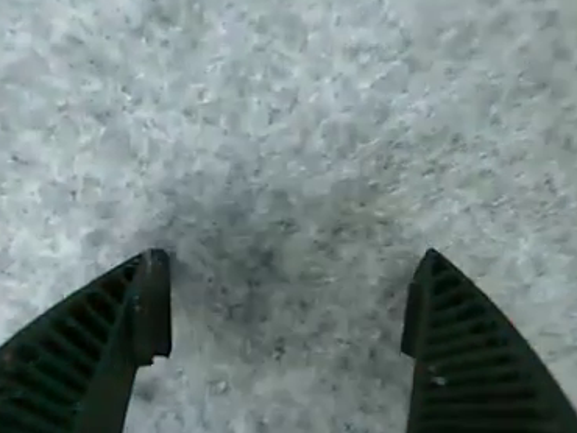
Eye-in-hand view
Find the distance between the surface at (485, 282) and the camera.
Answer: approximately 13.6cm
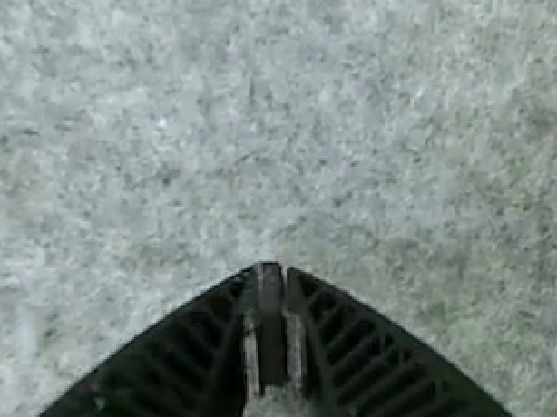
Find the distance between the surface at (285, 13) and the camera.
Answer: approximately 13.4cm
